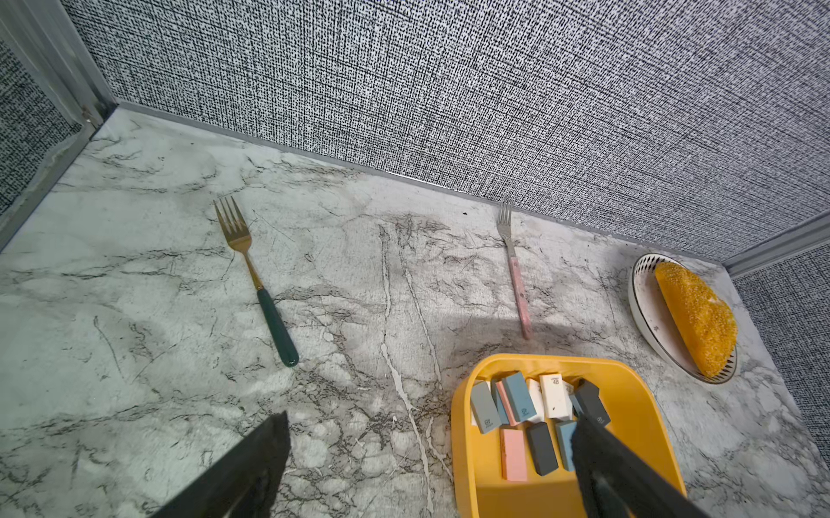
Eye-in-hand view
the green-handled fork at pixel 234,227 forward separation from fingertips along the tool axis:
243 millimetres
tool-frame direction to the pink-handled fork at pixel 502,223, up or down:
Down
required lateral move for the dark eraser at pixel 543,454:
Right
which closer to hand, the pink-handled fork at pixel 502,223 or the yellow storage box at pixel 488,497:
The yellow storage box
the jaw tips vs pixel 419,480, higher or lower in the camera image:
Higher
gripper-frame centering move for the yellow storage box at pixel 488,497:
Right 64 millimetres; down 237 millimetres
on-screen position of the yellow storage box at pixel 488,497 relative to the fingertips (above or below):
Below
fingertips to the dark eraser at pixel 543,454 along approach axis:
129 millimetres
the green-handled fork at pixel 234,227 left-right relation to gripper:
Left
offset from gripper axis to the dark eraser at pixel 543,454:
Right 128 millimetres; down 225 millimetres
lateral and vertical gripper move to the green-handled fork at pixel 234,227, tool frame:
Left 211 millimetres; down 25 millimetres
